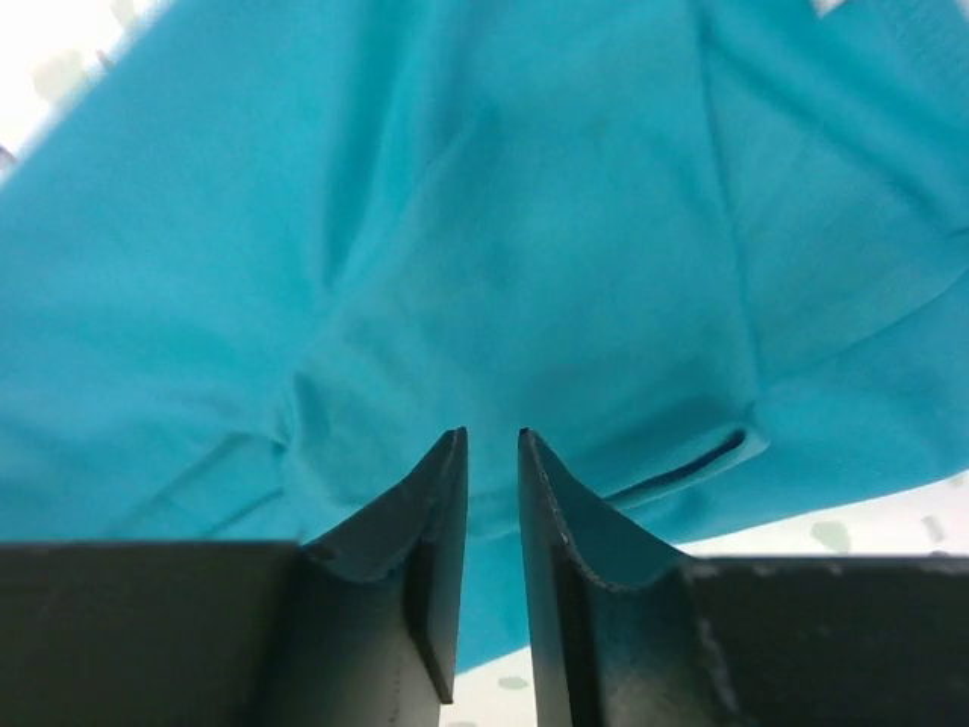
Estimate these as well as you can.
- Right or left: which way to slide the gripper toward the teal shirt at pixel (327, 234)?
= left
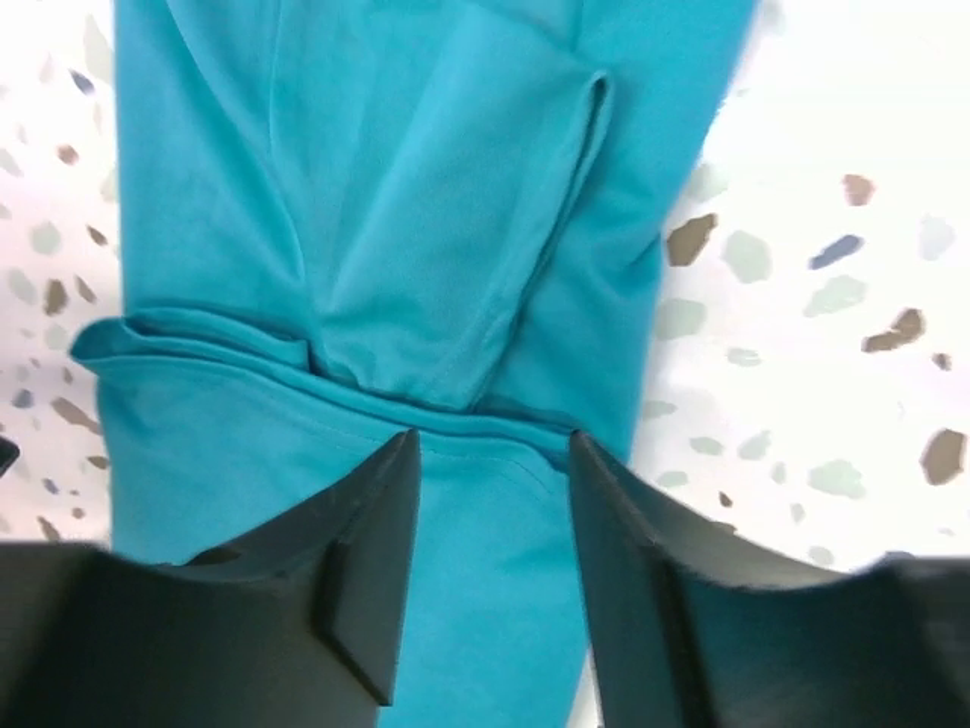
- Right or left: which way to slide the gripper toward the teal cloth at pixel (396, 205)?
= left
